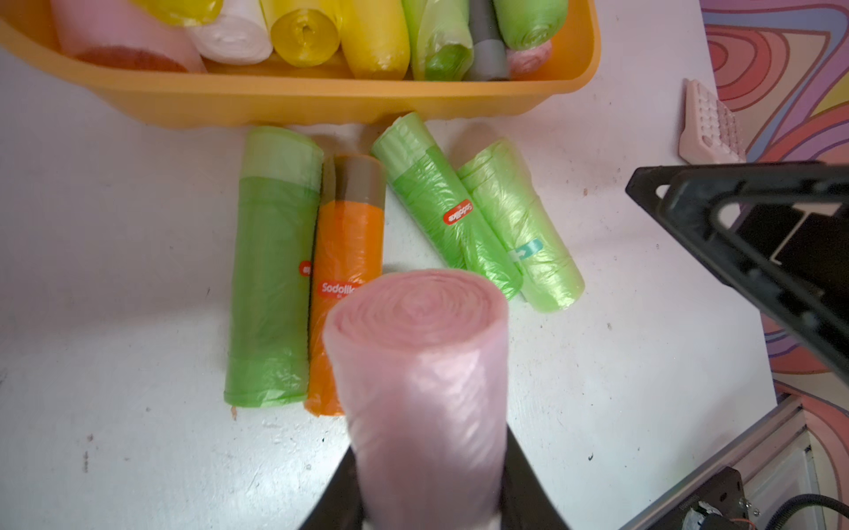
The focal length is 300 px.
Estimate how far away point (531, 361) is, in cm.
27.2
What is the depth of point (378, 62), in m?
0.199
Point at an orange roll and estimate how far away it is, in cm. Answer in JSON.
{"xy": [346, 275], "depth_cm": 17.6}
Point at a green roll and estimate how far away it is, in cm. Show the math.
Location: (273, 266)
Endpoints: (265, 407), (284, 129)
Span in pixels = sqrt((284 - 265)^2 + (407 - 129)^2) = 279 px
Real span: about 14.6 cm
Distance = focal length * real span / span in pixels = 300 * 14.6 / 279 = 15.7 cm
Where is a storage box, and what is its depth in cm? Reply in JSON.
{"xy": [284, 97], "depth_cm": 14.8}
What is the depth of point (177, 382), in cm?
17.5
